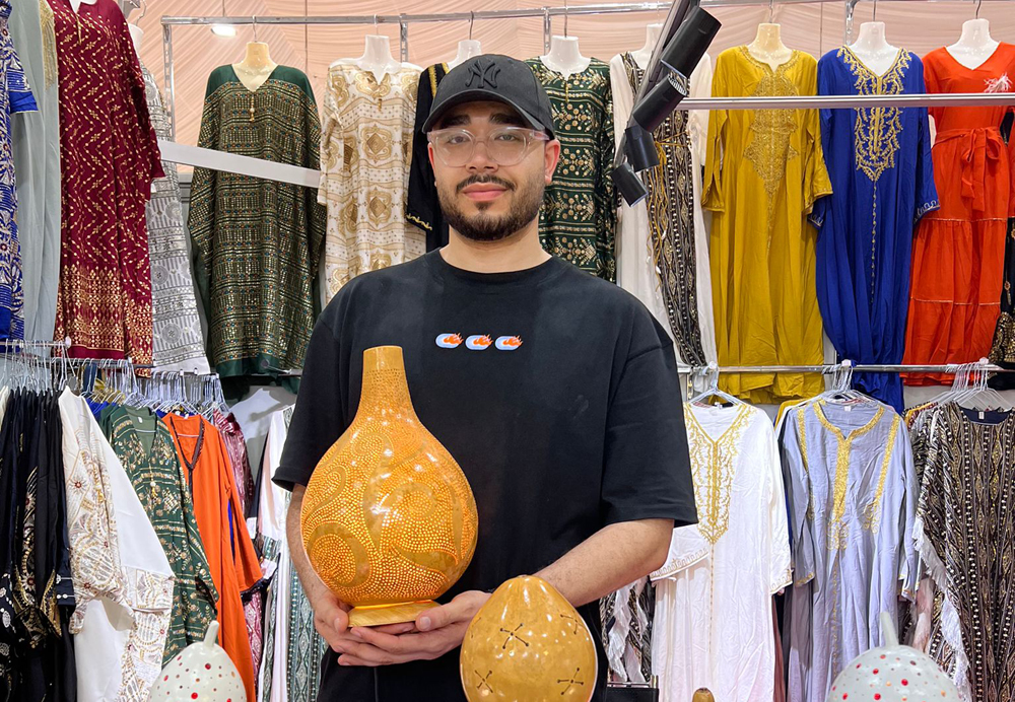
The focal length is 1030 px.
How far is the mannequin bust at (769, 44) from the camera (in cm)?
352.0
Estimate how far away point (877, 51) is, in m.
3.523
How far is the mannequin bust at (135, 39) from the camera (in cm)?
351.4
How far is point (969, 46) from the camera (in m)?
3.549
